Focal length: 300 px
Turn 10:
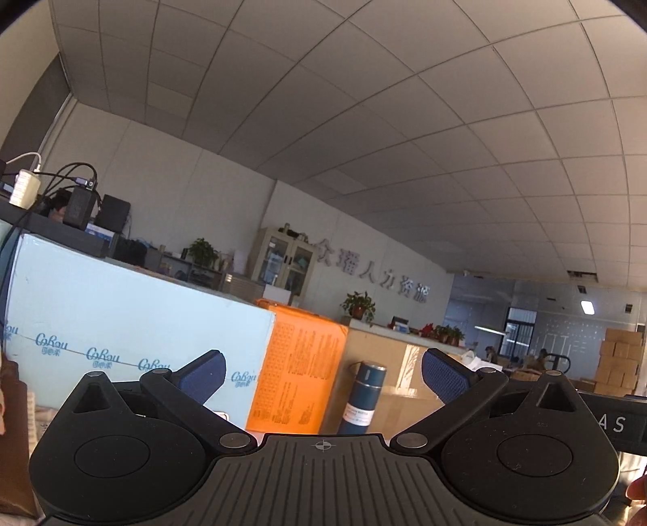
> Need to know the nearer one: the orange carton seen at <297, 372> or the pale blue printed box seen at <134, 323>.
pale blue printed box
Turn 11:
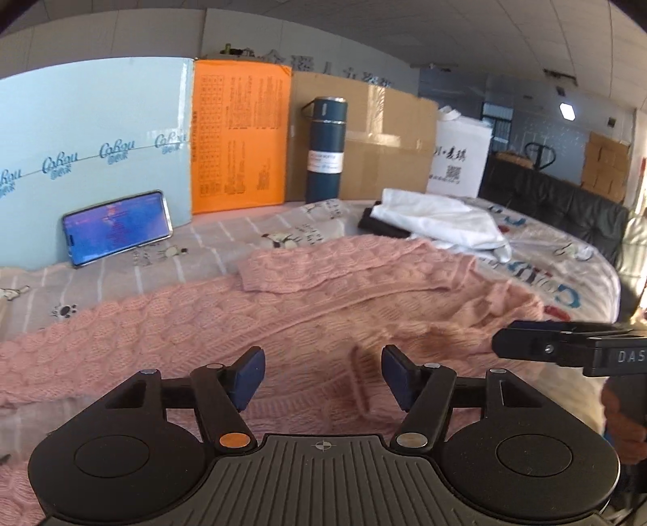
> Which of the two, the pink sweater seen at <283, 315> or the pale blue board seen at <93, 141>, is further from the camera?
pale blue board
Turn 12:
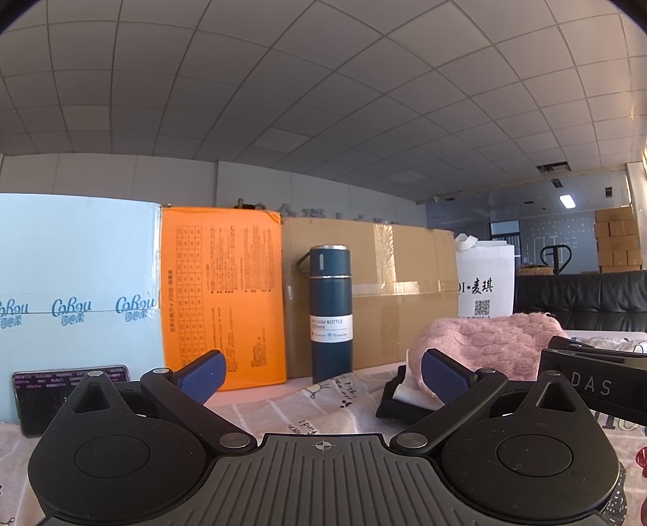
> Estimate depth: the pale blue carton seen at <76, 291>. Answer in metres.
0.26
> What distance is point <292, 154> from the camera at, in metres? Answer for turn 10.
3.35
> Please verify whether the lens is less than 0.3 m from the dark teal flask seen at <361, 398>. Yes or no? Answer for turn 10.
No
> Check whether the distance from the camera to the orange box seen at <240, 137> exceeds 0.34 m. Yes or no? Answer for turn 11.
Yes
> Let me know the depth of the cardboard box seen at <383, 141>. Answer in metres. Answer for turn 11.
0.64
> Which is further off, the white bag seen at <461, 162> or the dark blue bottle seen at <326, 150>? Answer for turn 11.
white bag
